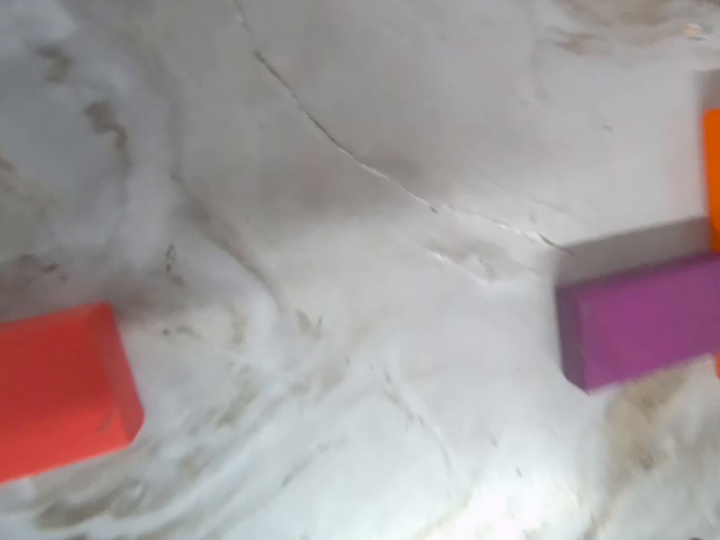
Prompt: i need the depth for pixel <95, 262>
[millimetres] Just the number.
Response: 137

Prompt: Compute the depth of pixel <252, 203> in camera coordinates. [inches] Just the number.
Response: 5.4

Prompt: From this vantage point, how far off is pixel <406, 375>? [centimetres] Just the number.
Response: 14.8

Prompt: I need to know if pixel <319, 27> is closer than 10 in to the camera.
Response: Yes

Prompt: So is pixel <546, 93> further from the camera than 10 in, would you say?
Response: No

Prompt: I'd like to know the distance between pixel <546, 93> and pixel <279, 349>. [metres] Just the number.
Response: 0.094

